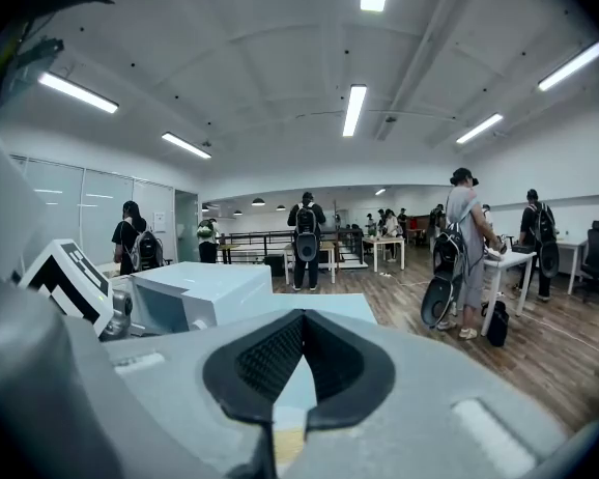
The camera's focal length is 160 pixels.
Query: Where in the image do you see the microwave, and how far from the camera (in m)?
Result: 193,297, 0.3 m
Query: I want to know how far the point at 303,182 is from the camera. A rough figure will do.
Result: 3.9 m
